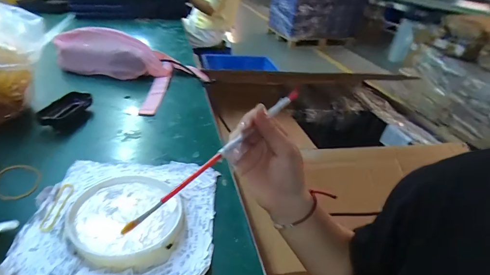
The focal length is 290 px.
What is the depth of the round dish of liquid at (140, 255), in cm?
31.9
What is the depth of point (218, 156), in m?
0.282
